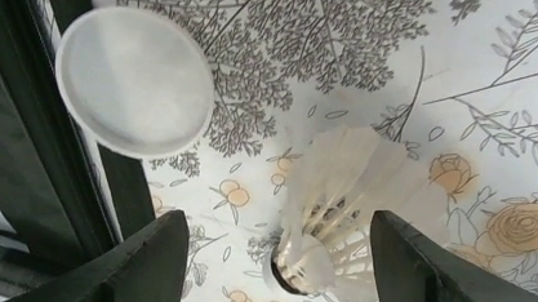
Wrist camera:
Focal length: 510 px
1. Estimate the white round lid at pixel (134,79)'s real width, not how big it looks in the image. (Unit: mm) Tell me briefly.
Best guess: 66 mm.
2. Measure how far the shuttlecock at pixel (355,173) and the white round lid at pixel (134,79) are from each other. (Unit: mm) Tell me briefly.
About 98 mm apart.
